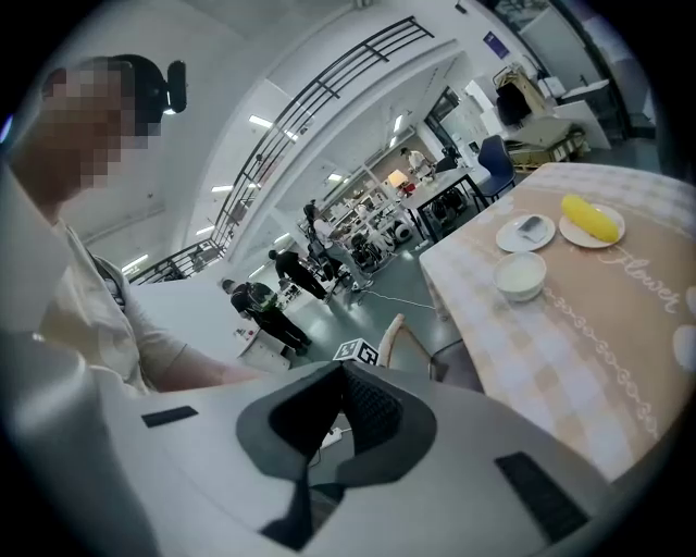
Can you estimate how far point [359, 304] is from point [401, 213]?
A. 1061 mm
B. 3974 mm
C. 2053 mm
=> C
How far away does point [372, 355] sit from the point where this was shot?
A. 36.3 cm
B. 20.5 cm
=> A
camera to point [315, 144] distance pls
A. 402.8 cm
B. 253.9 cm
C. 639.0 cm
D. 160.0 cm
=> B
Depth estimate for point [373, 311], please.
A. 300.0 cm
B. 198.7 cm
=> B
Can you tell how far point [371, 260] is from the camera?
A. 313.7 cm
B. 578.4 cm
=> A
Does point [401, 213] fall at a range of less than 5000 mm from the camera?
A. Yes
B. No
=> A
